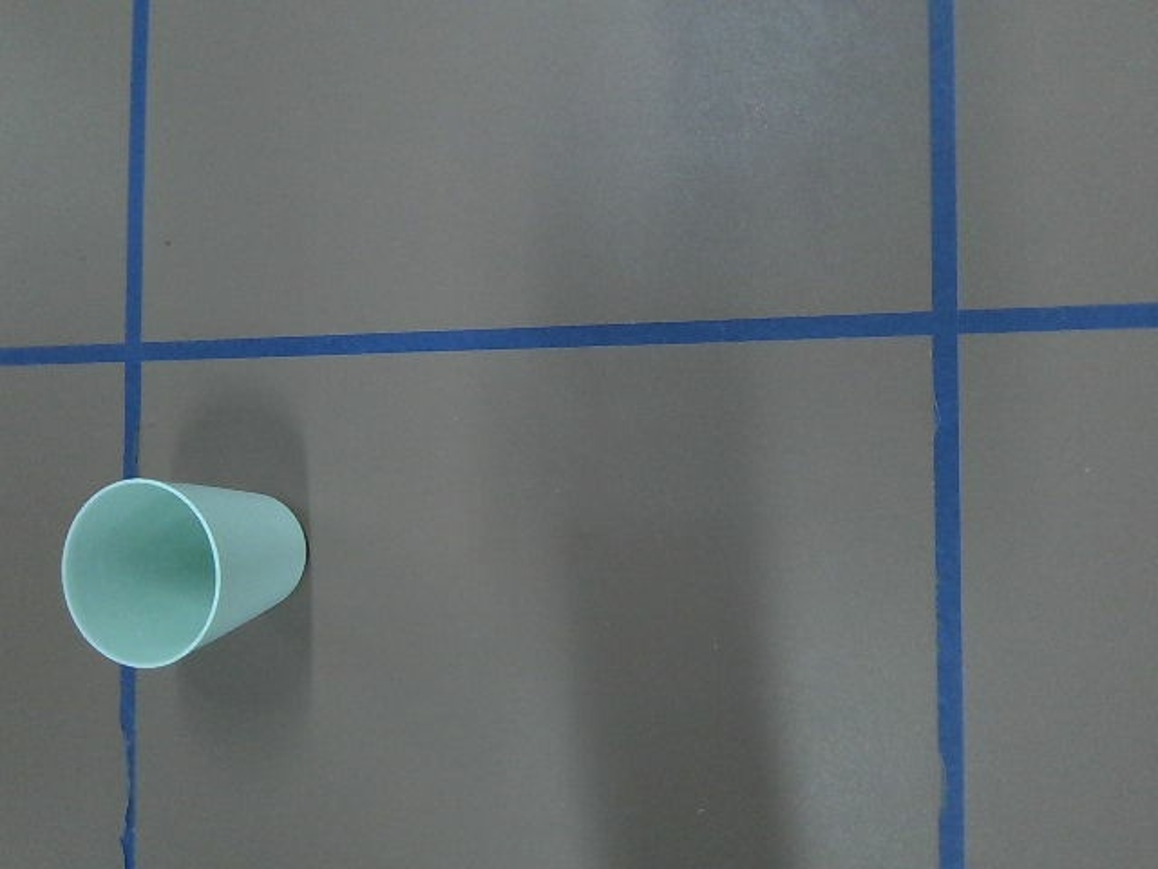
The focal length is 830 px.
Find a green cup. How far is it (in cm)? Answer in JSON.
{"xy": [170, 565], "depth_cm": 40.6}
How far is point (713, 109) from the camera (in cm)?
38.1
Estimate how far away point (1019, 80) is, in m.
0.353
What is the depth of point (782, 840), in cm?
36.8
